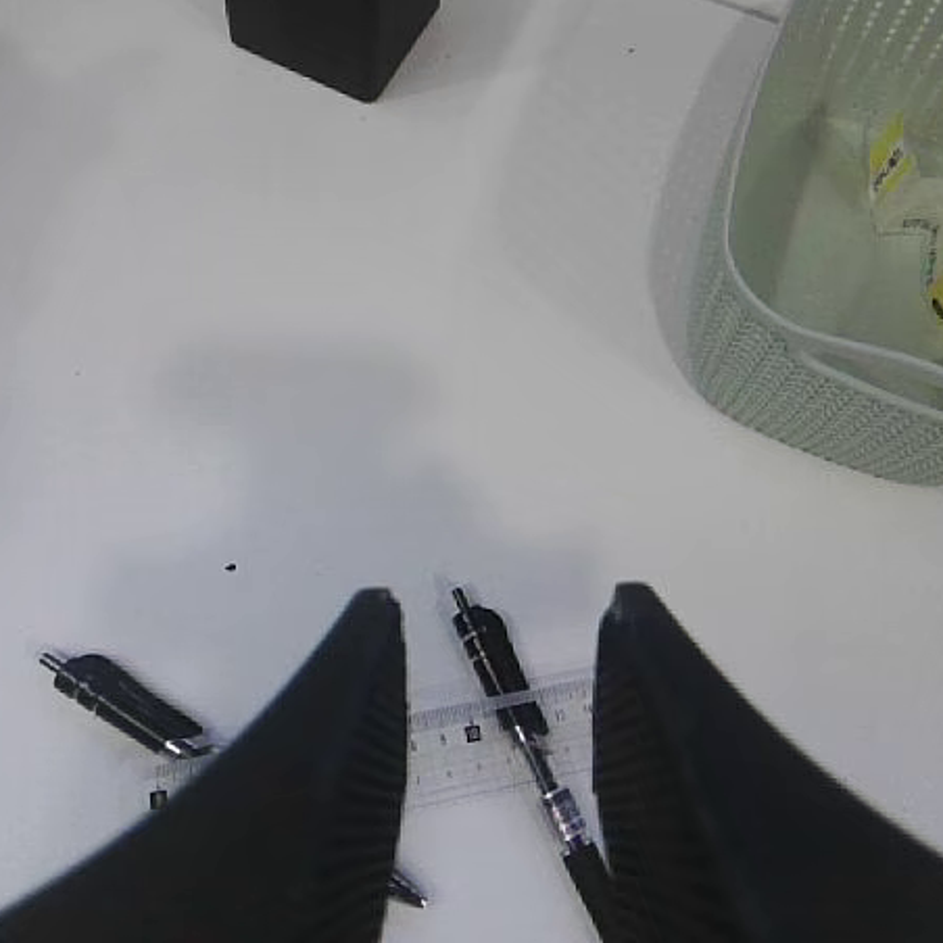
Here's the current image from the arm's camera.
Prompt: left/right + up/down from the gripper axis to the ruler at x=464, y=756
Response: 0.8 cm to the left, 17.2 cm down.

Prompt: In the picture from the camera on the wrist, what's the up/down difference between the black pen holder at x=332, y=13 and the gripper's direction line?
Response: 4.3 cm up.

Prompt: Is the black pen holder positioned to the left or right of the gripper in this frame?
Response: Left.

Prompt: find the forward offset of the black pen holder from the fingertips along the gripper's axis
Response: About 35.4 cm.

Prompt: Determine if the end effector, advanced 8 cm along its pointing direction, would still be short of the ruler at x=464, y=756. Return a boolean.
Response: True

